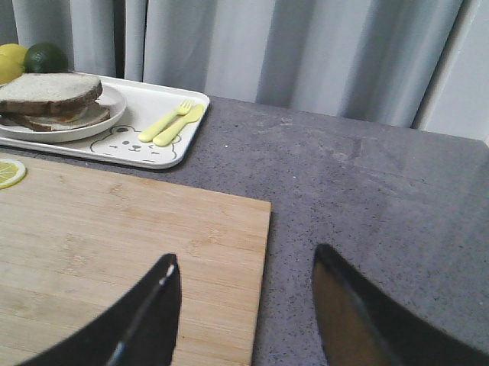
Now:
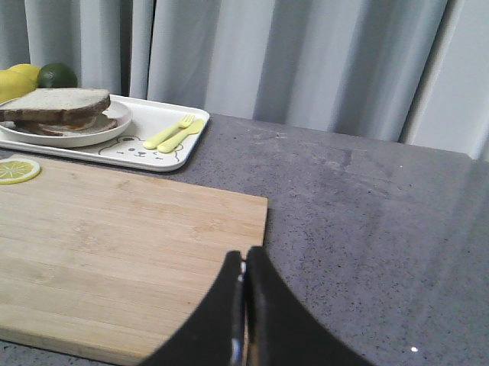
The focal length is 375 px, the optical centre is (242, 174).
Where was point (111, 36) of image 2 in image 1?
[103, 11]
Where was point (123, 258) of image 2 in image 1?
[113, 282]
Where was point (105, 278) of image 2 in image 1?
[93, 308]
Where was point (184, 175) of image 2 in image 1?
[182, 173]
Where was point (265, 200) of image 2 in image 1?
[268, 204]
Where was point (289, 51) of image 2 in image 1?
[295, 28]
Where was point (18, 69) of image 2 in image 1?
[3, 51]
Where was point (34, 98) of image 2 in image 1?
[19, 86]
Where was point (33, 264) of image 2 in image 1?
[15, 291]
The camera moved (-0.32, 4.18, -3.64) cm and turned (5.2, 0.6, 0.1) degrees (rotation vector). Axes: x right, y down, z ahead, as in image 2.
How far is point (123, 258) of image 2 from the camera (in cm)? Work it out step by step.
In image 1: (113, 282)
Lens distortion: small
Without the rotation = (113, 282) rotated by (-5.2, -0.6, -0.1) degrees = (105, 321)
Disparity in y = 321 - 258 = 63 px
Pixels from centre = 321 - 174 = 147 px
Depth = (focal length * move down - pixels from centre * move ahead) / disparity = (375 * 4.18 - 147 * (-3.64)) / 63 = (1567.5 - (-535.08)) / 63 = 2102.58 / 63 = 33.4 cm
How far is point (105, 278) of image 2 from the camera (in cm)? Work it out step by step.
In image 1: (93, 308)
Lens distortion: small
Without the rotation = (93, 308) rotated by (-5.2, -0.6, -0.1) degrees = (83, 349)
Disparity in y = 349 - 278 = 71 px
Pixels from centre = 349 - 174 = 175 px
Depth = (focal length * move down - pixels from centre * move ahead) / disparity = (375 * 4.18 - 175 * (-3.64)) / 71 = (1567.5 - (-637)) / 71 = 2204.5 / 71 = 31.0 cm
